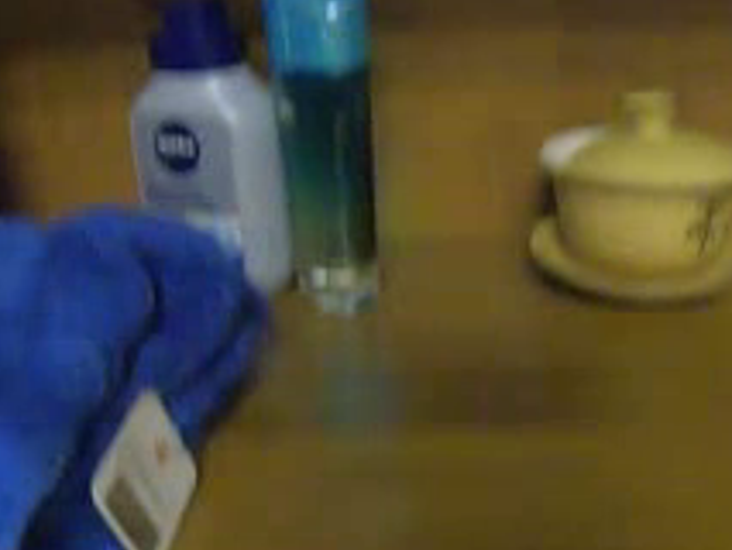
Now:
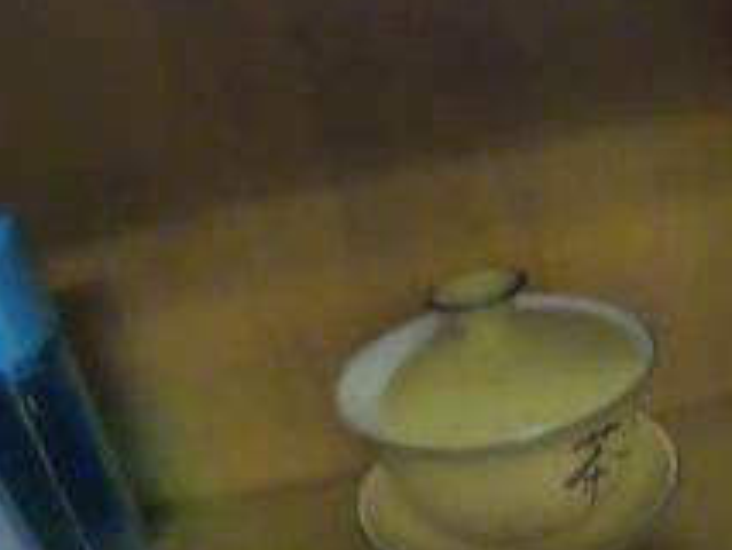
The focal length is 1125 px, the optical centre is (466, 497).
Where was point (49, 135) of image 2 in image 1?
out of view
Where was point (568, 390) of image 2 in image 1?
[701, 164]
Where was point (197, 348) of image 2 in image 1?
[432, 124]
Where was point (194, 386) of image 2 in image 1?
[422, 151]
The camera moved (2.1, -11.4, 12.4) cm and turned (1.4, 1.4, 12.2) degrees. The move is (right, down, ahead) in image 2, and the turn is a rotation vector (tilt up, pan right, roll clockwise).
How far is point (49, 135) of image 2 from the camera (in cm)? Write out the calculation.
In image 1: out of view, so can't triangulate
Estimated depth: about 31.6 cm
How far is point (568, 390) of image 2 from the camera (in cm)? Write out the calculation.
In image 1: (701, 164)
Lens distortion: too large to triangulate
Estimated depth: about 28.2 cm
